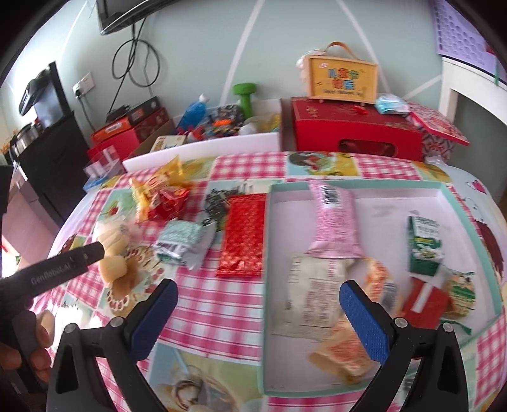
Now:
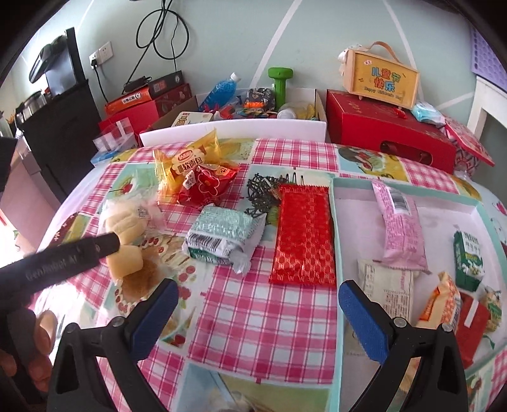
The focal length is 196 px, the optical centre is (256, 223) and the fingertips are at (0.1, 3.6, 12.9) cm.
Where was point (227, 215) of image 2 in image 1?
[184, 226]
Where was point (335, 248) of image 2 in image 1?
[265, 245]
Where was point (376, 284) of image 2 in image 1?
[303, 274]
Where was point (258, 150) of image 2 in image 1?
[216, 168]
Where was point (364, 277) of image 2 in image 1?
[292, 268]
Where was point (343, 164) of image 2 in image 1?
[291, 170]
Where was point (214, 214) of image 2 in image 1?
[174, 226]
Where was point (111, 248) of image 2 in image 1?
[97, 256]
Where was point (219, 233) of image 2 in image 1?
[176, 240]
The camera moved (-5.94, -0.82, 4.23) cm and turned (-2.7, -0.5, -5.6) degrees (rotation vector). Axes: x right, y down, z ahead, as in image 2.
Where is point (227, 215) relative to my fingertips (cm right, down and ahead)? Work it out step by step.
Same point in image 1: (184, 226)
Lens distortion: too large to triangulate
Depth by eye ≈ 18.9 cm
Right of the camera = (x − centre x) × depth ÷ focal length = (227 − 256) × 18.9 ÷ 196 = -2.8 cm
Down from the camera = (y − centre y) × depth ÷ focal length = (215 − 223) × 18.9 ÷ 196 = -0.8 cm
From the fingertips = (right, down, depth) − fingertips = (-2.8, -0.8, 18.9) − (0.1, 3.6, 12.9) = (-2.9, -4.4, 6.0) cm
Between the fingers? no
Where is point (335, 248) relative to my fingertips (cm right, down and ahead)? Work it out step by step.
Same point in image 1: (265, 245)
Lens distortion: small
Without the rotation = (265, 245) rotated by (2.7, 0.5, 5.6) degrees = (265, 237)
Parallax in x = 265 − 335 = -70 px
Pixels from centre = 265 − 256 = 9 px
Depth = (focal length × move right − pixels from centre × move ahead) ÷ parallax = (196 × (-5.94) − 9 × 4.23) ÷ (-70) = (-1164.24 − 38.07) ÷ (-70) = -1202.31 ÷ (-70) = 17.2 cm
Right of the camera ≈ 7.3 cm
Down from the camera ≈ 2.3 cm
From the fingertips = (right, down, depth) − fingertips = (7.3, 2.3, 17.2) − (0.1, 3.6, 12.9) = (7.2, -1.3, 4.3) cm
Between the fingers? no
